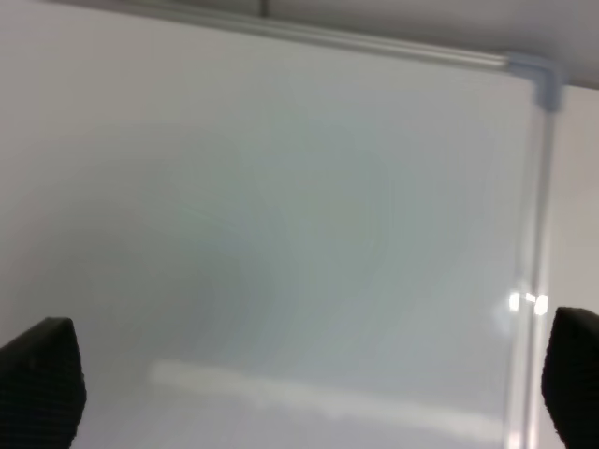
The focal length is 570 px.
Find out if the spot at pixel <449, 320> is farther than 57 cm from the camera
nope
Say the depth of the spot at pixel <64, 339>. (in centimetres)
11.0 cm
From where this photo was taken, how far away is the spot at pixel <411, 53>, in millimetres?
465 mm
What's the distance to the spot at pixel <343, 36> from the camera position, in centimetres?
47.0 cm
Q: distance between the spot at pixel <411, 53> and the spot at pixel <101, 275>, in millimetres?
293 mm
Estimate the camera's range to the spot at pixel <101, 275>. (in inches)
14.8 in
